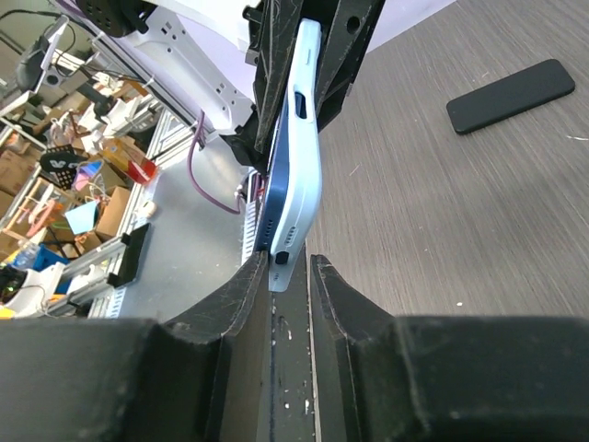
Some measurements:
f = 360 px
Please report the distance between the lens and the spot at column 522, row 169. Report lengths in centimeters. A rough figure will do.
About 43 centimeters

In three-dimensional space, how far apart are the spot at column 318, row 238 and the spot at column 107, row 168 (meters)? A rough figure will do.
About 3.08 meters

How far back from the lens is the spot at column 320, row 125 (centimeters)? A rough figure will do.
About 25 centimeters

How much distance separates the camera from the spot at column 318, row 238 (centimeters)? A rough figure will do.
About 56 centimeters

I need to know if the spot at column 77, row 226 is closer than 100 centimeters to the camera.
No

